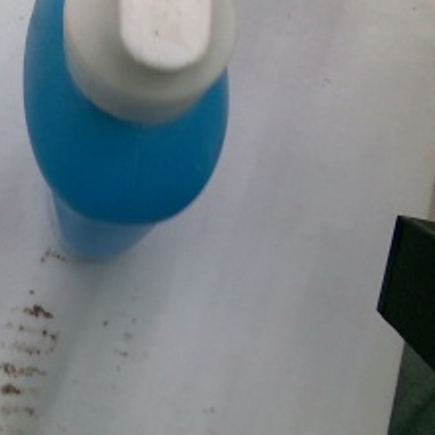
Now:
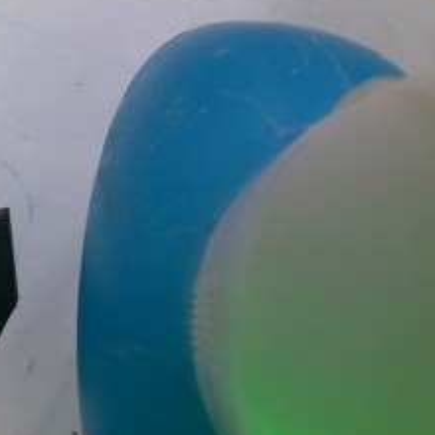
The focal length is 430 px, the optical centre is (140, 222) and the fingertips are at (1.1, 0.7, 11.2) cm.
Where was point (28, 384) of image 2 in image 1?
out of view
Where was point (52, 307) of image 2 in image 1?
[9, 196]
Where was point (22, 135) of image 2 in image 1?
out of view
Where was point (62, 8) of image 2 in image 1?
out of view
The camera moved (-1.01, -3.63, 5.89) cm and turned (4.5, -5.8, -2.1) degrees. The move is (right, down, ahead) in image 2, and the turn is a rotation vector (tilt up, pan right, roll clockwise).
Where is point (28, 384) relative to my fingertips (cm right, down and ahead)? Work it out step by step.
Match in image 1: out of view, so can't triangulate
Depth ≈ 19.1 cm
Right of the camera = (x − centre x) × depth / focal length = (28 − 140) × 19.1 / 430 = -5.0 cm
Down from the camera = (y − centre y) × depth / focal length = (384 − 222) × 19.1 / 430 = 7.2 cm
Offset = (right, down, depth) − fingertips = (-5.0, 7.2, 19.1) − (1.1, 0.7, 11.2) = (-6.1, 6.5, 7.9) cm
Would the fingertips close on that exact spot? no
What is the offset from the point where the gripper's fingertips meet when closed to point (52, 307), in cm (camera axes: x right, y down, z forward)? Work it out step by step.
Match in image 1: (9, 196)
Lens distortion: small
Without the rotation = (9, 196) rotated by (-4.5, 5.8, 2.1) degrees = (56, 226)
Shift in y = 226 − 307 = -81 px
Pixels from centre = 226 − 222 = 4 px
Depth = (focal length × move down − pixels from centre × move ahead) / shift = (430 × (-3.63) − 4 × 5.89) / (-81) = (-1560.9 − 23.56) / (-81) = -1584.46 / (-81) = 19.6 cm
Right of the camera = (x − centre x) × depth / focal length = (52 − 140) × 19.6 / 430 = -4.0 cm
Down from the camera = (y − centre y) × depth / focal length = (307 − 222) × 19.6 / 430 = 3.9 cm
Offset = (right, down, depth) − fingertips = (-4.0, 3.9, 19.6) − (1.1, 0.7, 11.2) = (-5.1, 3.2, 8.4) cm
Would the fingertips close on that exact spot? no
